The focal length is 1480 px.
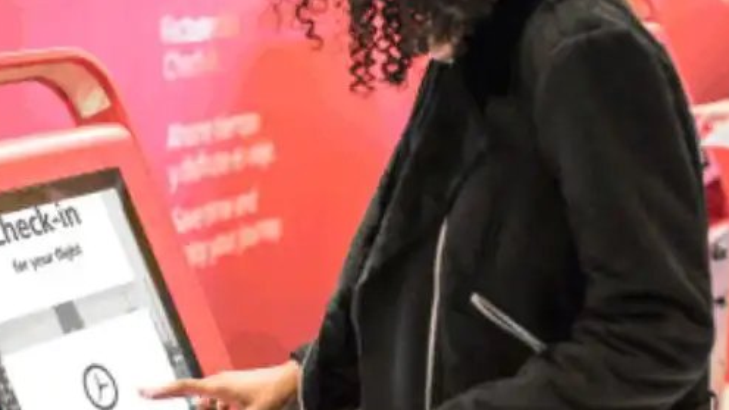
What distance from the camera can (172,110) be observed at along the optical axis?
2.62 m

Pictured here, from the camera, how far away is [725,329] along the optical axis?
3.45m

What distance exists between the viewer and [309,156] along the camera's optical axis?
3123 millimetres

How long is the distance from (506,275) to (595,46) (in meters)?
0.22

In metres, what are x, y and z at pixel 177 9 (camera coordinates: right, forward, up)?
(-0.33, 2.60, 0.34)

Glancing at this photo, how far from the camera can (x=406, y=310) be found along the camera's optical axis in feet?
4.58

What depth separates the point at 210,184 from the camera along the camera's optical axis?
2.77 meters

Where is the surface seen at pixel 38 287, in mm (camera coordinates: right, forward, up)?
(-357, 1612, -90)

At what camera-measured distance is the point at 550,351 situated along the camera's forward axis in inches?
50.4

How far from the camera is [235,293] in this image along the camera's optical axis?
2902mm

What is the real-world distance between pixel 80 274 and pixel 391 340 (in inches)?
17.1

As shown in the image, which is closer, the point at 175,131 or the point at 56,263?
the point at 56,263

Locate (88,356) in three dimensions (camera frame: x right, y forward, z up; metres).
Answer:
(-0.31, 1.65, -0.17)

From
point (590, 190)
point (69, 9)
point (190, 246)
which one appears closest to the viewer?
point (590, 190)

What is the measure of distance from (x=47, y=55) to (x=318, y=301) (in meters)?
1.54

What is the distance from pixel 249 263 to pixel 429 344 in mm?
1595

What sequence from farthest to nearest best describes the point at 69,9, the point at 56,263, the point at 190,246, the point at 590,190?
the point at 190,246, the point at 69,9, the point at 56,263, the point at 590,190

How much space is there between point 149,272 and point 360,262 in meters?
0.36

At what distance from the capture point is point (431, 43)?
4.41 ft

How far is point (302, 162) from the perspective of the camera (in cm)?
310

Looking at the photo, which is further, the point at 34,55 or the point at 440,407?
the point at 34,55

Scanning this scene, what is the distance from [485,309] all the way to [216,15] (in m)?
1.55

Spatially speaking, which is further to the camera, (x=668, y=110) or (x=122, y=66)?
(x=122, y=66)
